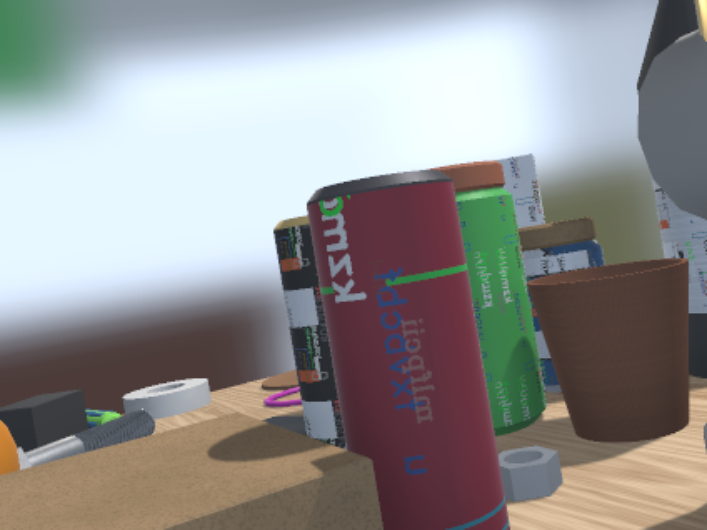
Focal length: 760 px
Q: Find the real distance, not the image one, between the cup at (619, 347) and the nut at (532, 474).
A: 7.9 cm
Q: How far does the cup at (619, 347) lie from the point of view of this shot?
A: 34.3 cm
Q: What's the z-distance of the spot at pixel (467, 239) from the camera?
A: 39.7 cm
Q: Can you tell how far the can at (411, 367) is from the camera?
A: 24.6 cm
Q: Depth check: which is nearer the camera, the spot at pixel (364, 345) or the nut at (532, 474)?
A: the spot at pixel (364, 345)
